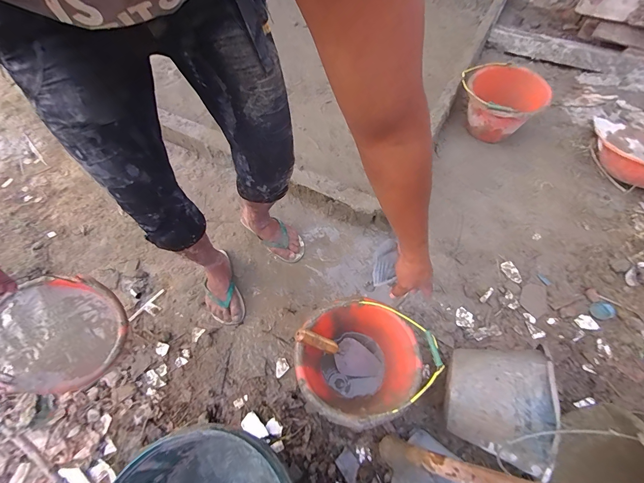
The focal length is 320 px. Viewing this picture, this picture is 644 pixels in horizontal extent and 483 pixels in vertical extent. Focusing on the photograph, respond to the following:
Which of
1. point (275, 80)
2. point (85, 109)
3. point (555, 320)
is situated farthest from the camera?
point (555, 320)

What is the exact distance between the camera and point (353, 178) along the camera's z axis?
1.256 metres

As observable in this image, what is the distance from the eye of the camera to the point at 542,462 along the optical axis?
631 mm

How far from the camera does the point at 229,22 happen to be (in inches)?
19.02

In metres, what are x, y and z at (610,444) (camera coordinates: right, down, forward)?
(0.678, 0.477, 0.740)

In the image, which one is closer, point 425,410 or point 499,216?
point 425,410

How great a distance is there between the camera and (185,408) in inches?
33.73

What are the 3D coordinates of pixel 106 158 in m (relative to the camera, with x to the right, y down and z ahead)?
(-0.373, -0.144, 0.546)

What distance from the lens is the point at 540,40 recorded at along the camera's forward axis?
1483 mm

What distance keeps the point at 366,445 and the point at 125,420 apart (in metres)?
0.639

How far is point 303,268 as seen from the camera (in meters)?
1.050

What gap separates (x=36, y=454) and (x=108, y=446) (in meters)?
0.181

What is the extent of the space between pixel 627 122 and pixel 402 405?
156.0cm

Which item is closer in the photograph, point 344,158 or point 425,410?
point 425,410

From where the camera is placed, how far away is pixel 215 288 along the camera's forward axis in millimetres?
978

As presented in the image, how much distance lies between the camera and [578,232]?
1.102 metres

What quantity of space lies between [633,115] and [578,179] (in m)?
0.479

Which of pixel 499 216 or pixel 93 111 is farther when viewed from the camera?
pixel 499 216

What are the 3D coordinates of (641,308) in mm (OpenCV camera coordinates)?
(978, 205, 963)

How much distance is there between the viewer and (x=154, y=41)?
531mm

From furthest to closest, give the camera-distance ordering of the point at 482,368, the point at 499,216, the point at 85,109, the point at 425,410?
the point at 499,216 → the point at 425,410 → the point at 482,368 → the point at 85,109

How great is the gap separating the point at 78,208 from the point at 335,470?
1282 mm

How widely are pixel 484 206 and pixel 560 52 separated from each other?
96.4 centimetres
